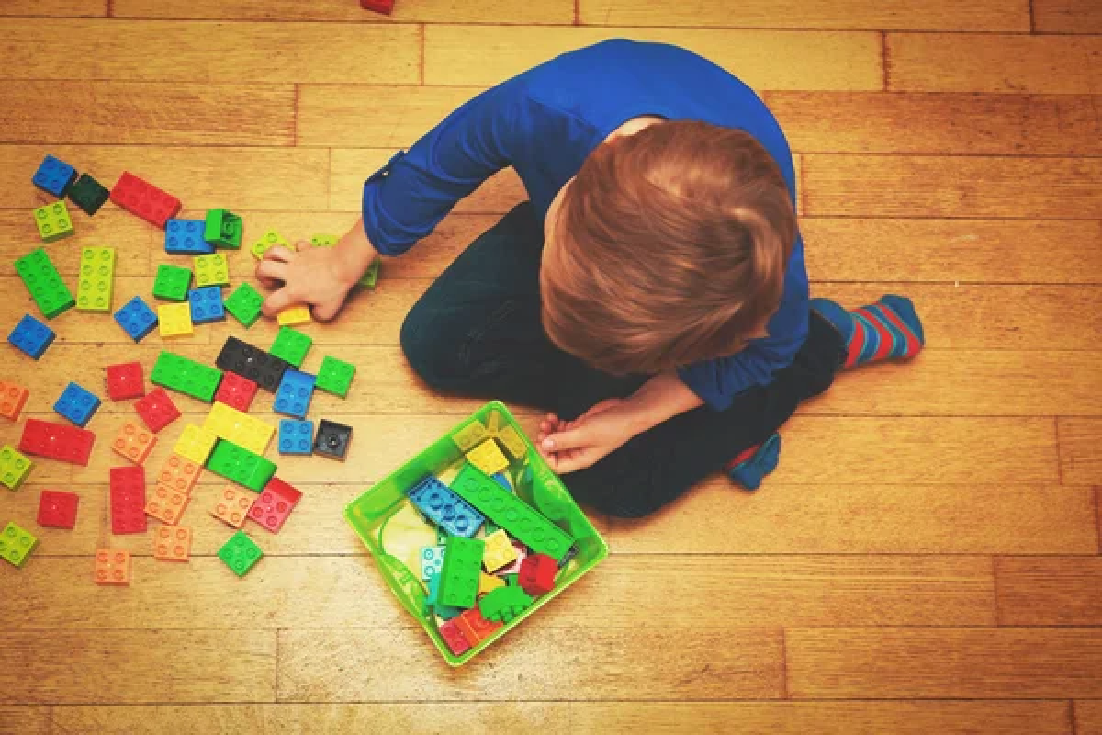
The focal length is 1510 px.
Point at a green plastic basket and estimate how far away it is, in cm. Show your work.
Pixel: (414, 533)
Opposite edges: (360, 537), (577, 506)
Size in pixels = sqrt((577 - 360)^2 + (537 - 506)^2) = 219 px
Physical size: about 19.3 cm
Depth = focal length * physical size / size in pixels = 1510 * 19.3 / 219 = 133.1 cm
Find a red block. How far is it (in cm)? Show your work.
Pixel: (57, 441)
Opposite edges: (22, 436), (90, 447)
Size in pixels = sqrt((90 - 22)^2 + (447 - 436)^2) = 69 px
Physical size: about 6.2 cm
Depth = focal length * physical size / size in pixels = 1510 * 6.2 / 69 = 135.7 cm
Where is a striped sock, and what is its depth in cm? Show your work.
Pixel: (875, 329)
Opposite edges: (812, 307), (924, 339)
Size in pixels = sqrt((924 - 812)^2 + (339 - 307)^2) = 116 px
Physical size: about 10.6 cm
Depth = focal length * physical size / size in pixels = 1510 * 10.6 / 116 = 138.0 cm
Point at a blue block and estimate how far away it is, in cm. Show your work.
Pixel: (445, 508)
Opposite edges: (414, 487), (476, 530)
Size in pixels = sqrt((476 - 414)^2 + (530 - 487)^2) = 75 px
Physical size: about 6.7 cm
Depth = focal length * physical size / size in pixels = 1510 * 6.7 / 75 = 134.9 cm
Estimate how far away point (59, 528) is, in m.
1.34
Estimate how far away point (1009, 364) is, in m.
1.43
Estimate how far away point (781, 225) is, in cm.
101.4
